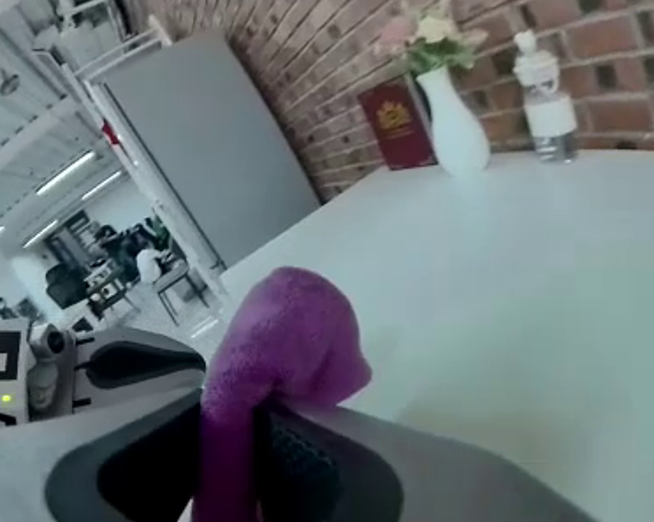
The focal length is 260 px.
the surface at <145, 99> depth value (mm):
687
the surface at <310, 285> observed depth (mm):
116
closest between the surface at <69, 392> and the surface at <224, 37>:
surface at <69, 392>
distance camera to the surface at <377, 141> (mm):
726
